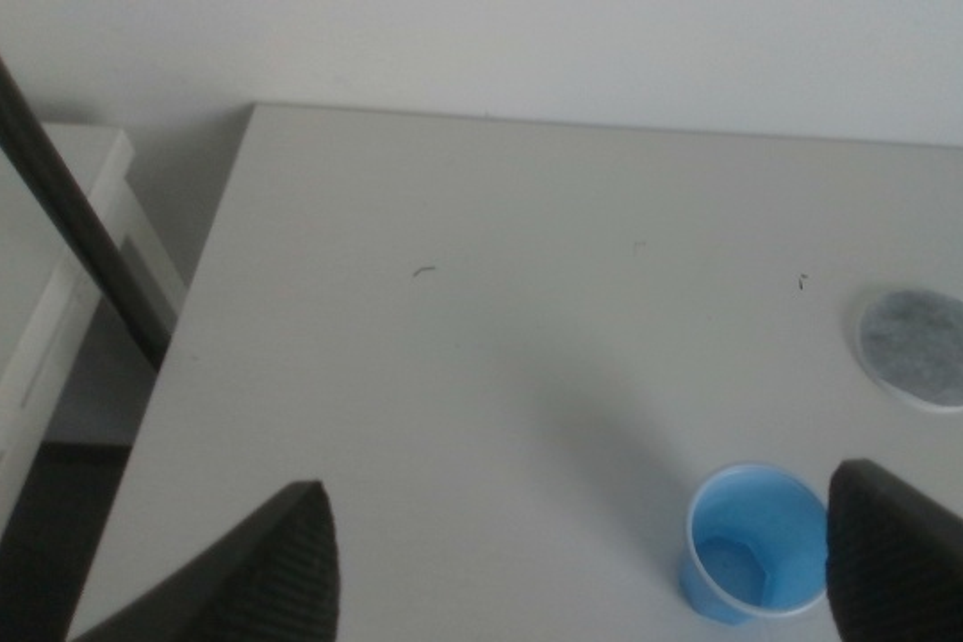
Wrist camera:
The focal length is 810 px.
Query: If I tell a helper to swap the cup near column 757, row 562 with the dark slanted bar near column 65, row 197, in which direction would they carry the cup near column 757, row 562 across the image, left or right?
A: right
B: left
Result: B
Query: Scanning the image from right to left, would you reach the cup near column 757, row 562 after or before the gripper?
A: after
B: before
Result: B
Query: Would the dark slanted bar near column 65, row 197 be in the half of this photo touching the neighbouring image if the neighbour went on the right?
A: no
B: yes
Result: A
